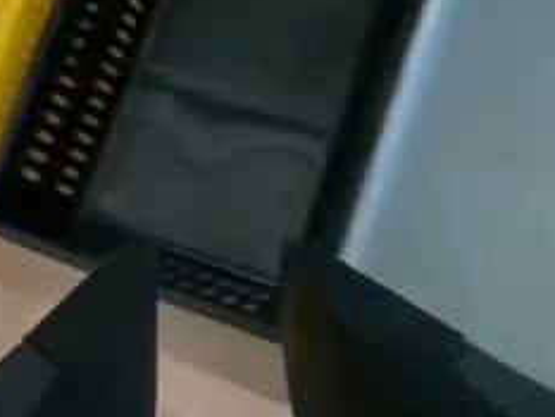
the spot at 77,165 camera range = 0.295 m
distance camera to the spot at 29,172 = 0.270 m
further back: the spot at 372,406 or the spot at 51,206 = the spot at 51,206
the spot at 394,391 depth estimate = 0.071 m
the spot at 20,313 range from camera = 0.443 m
estimated depth of the spot at 537,396 = 0.069 m
